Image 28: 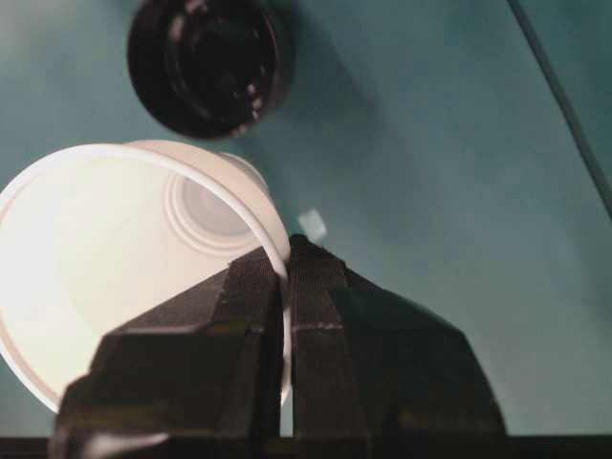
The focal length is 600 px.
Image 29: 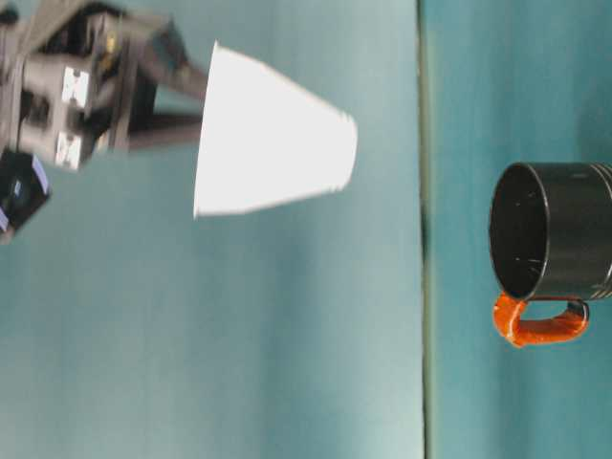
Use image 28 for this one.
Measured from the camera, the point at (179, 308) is 7.7 cm away.
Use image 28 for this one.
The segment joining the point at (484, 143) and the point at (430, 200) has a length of 4.3 cm.
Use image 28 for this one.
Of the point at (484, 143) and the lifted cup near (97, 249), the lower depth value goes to the lifted cup near (97, 249).
